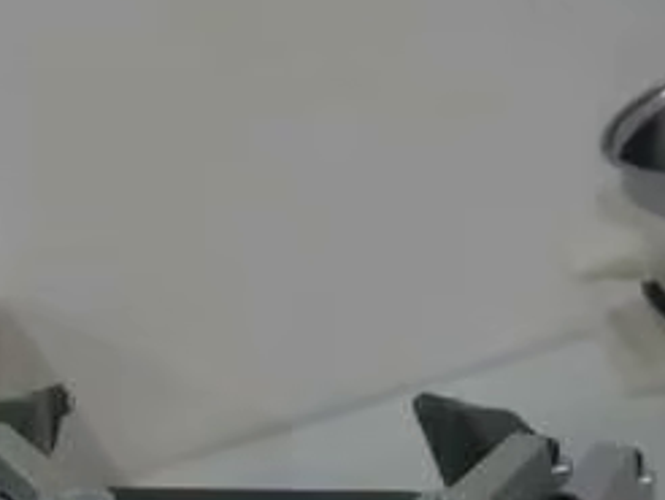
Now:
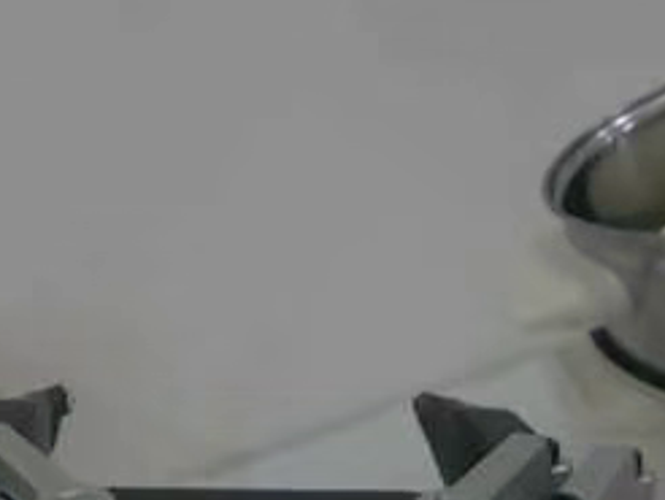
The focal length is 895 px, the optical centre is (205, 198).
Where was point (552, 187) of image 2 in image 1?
[611, 142]
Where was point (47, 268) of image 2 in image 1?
[93, 226]
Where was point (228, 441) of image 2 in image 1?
[267, 407]
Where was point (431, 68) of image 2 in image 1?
[488, 34]
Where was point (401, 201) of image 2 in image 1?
[452, 169]
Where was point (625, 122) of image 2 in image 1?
out of view
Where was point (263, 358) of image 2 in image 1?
[306, 324]
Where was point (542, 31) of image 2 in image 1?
out of view
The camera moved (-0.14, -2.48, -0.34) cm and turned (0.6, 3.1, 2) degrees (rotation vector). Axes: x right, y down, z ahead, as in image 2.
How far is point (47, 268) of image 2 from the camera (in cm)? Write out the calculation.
Match in image 1: (93, 226)
Lens distortion: small
Without the rotation = (93, 226) rotated by (-0.6, -3.1, -2) degrees = (45, 240)
Parallax in y = 240 - 268 = -28 px
Pixels from centre = 240 - 198 = 42 px
Depth = (focal length * move down - pixels from centre * move ahead) / parallax = (895 * (-2.48) - 42 * (-0.34)) / (-28) = (-2219.6 - (-14.28)) / (-28) = -2205.32 / (-28) = 78.8 cm
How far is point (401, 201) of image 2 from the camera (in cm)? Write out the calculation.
Match in image 1: (452, 169)
Lens distortion: small
Without the rotation = (452, 169) rotated by (-0.6, -3.1, -2) degrees = (400, 171)
Parallax in y = 171 - 201 = -30 px
Pixels from centre = 171 - 198 = -27 px
Depth = (focal length * move down - pixels from centre * move ahead) / parallax = (895 * (-2.48) - (-27) * (-0.34)) / (-30) = (-2219.6 - 9.18) / (-30) = -2228.78 / (-30) = 74.3 cm
